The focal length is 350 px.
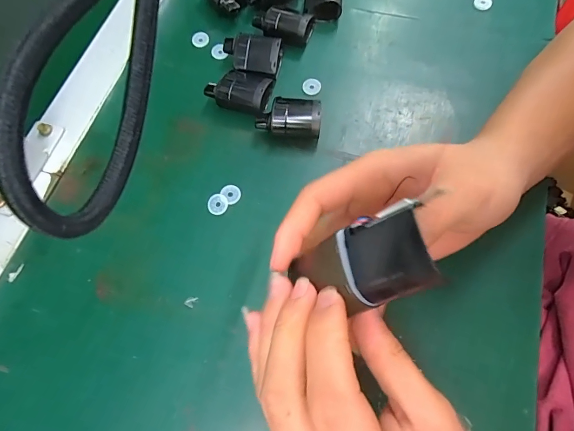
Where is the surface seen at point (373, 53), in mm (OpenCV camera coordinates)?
(85, -158, 346)

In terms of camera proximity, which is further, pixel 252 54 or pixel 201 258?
pixel 252 54

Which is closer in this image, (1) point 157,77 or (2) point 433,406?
(2) point 433,406

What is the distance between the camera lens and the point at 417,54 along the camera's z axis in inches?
13.46

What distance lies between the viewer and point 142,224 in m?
0.282

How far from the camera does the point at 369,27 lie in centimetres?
35.7

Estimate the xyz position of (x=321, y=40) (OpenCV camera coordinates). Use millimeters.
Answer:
(34, -173, 351)

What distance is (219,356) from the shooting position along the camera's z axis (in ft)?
0.820

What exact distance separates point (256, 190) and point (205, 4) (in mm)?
220

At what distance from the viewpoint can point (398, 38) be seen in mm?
351

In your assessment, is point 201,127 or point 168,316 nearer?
point 168,316

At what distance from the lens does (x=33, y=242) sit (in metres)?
0.282

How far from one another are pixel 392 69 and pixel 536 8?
16.7 centimetres

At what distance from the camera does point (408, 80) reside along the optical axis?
329mm

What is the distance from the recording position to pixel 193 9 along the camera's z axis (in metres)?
0.372

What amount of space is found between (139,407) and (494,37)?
0.440m

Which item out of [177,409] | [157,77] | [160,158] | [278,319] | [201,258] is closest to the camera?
[278,319]

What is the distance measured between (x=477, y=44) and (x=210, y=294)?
33.9 cm

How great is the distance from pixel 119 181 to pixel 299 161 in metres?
0.225

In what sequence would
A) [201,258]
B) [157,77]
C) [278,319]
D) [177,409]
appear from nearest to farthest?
[278,319] < [177,409] < [201,258] < [157,77]

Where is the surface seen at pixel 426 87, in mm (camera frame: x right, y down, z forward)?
(127, -117, 324)

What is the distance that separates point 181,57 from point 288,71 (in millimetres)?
113

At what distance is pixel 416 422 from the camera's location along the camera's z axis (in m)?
0.151
